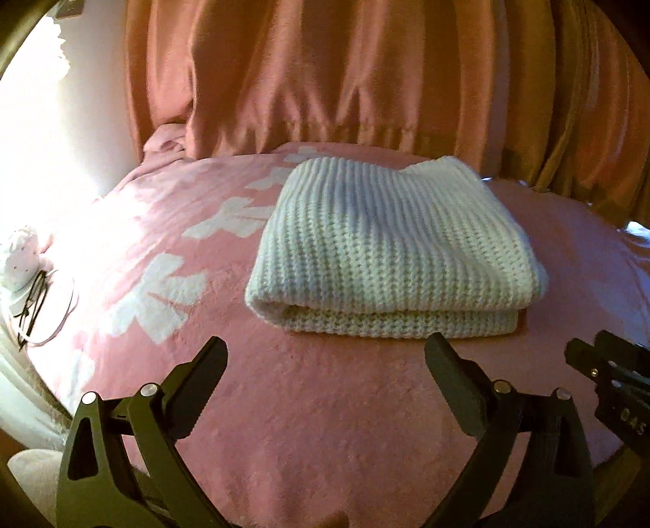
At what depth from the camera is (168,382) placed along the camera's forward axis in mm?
69

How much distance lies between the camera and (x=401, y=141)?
0.507m

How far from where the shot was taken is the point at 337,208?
0.587 ft

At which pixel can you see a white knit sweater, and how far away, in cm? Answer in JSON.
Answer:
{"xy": [390, 248], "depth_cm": 15.3}

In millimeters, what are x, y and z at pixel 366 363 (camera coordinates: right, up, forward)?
(28, -66, 160)

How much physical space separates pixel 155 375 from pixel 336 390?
133mm

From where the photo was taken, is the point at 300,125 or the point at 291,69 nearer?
the point at 291,69

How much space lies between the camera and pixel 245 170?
44.8 cm

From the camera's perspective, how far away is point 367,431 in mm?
123

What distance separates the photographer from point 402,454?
110mm

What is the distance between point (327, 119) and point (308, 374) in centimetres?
50.6

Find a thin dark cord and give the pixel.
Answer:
(41, 275)

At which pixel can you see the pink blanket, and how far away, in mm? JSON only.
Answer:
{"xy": [325, 406], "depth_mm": 137}

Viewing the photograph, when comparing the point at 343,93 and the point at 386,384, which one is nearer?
the point at 386,384

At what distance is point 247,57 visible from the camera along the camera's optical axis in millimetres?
363

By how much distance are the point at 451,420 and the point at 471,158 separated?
1.724ft

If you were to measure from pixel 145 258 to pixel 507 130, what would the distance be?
28.82 inches

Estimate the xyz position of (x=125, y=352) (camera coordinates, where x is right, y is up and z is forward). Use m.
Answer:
(-0.166, -0.072, 0.151)

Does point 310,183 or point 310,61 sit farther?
point 310,61

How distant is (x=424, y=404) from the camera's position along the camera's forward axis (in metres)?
0.134
